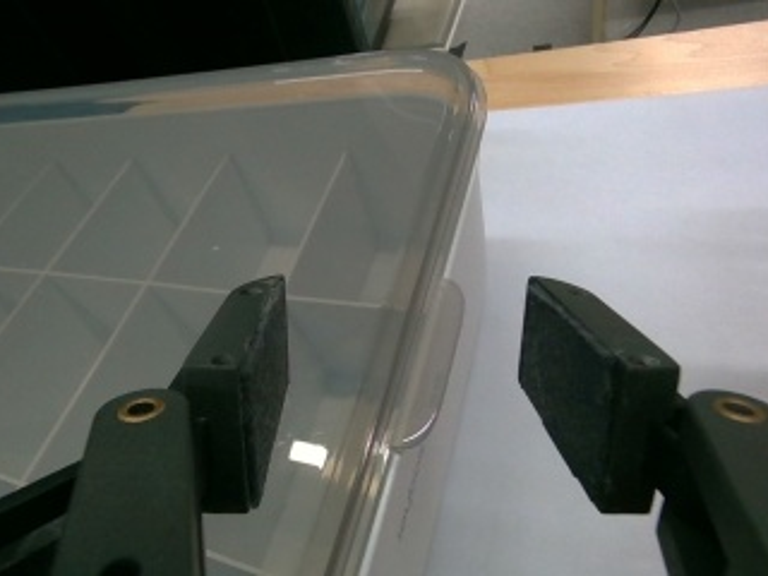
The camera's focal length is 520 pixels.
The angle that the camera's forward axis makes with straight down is 41°.
